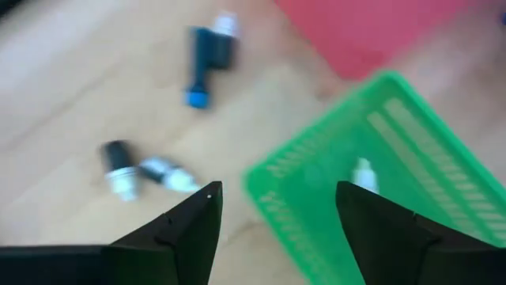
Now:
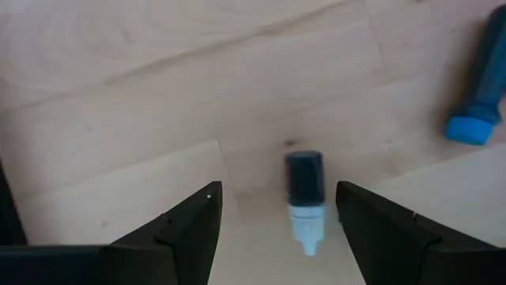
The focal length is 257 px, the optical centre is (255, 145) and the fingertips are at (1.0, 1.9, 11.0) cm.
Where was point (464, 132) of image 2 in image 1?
[195, 102]
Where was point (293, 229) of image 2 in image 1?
[109, 185]
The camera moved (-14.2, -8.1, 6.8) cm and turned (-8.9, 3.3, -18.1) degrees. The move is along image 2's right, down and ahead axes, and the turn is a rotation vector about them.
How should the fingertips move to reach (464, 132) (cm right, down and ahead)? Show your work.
Match in image 1: (195, 102)
Lens distortion: small
Corrected for the turn = (195, 102) rotated by (8.9, -3.3, 18.1) degrees = (200, 39)
Parallax in x = 200 - 464 = -264 px
Pixels from centre = 200 - 255 = -55 px
Depth = (focal length · move right - pixels from centre · move ahead) / parallax = (257 · (-14.2) - (-55) · 6.8) / (-264) = (-3649.4 - (-374)) / (-264) = -3275.4 / (-264) = 12.4 cm
Right of the camera ≈ 10.3 cm
Down from the camera ≈ -0.6 cm
From the fingertips = (right, down, depth) - fingertips = (10.3, -0.6, 12.4) - (1.0, 1.9, 11.0) = (9.3, -2.5, 1.4) cm
Between the fingers? no
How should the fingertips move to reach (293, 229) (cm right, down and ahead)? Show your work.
Match in image 1: (109, 185)
Lens distortion: small
Corrected for the turn = (109, 185) rotated by (8.9, -3.3, 18.1) degrees = (90, 95)
Parallax in x = 90 - 293 = -203 px
Pixels from centre = 90 - 255 = -165 px
Depth = (focal length · move right - pixels from centre · move ahead) / parallax = (257 · (-14.2) - (-165) · 6.8) / (-203) = (-3649.4 - (-1122)) / (-203) = -2527.4 / (-203) = 12.5 cm
Right of the camera = (x - centre x) · depth / focal length = (293 - 255) · 12.5 / 257 = 1.8 cm
Down from the camera = (y - centre y) · depth / focal length = (229 - 145) · 12.5 / 257 = 4.1 cm
From the fingertips = (right, down, depth) - fingertips = (1.8, 4.1, 12.5) - (1.0, 1.9, 11.0) = (0.8, 2.2, 1.5) cm
Between the fingers? no
